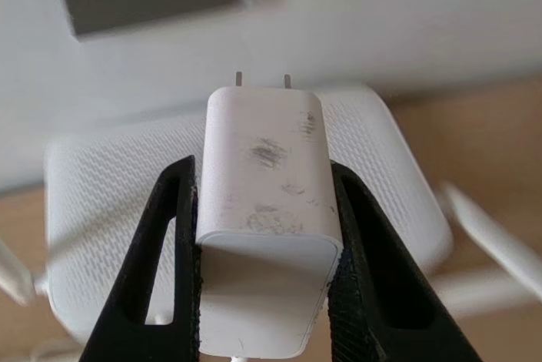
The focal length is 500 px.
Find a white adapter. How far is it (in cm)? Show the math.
Pixel: (270, 241)
Endpoints: (197, 222), (339, 222)
Size in the image = 339 - 197 = 142 px
True size: about 2.9 cm
Depth = focal length * true size / size in the image = 500 * 2.9 / 142 = 10.2 cm
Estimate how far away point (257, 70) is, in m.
0.288
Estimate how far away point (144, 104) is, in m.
0.284
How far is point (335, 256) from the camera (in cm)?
10.1
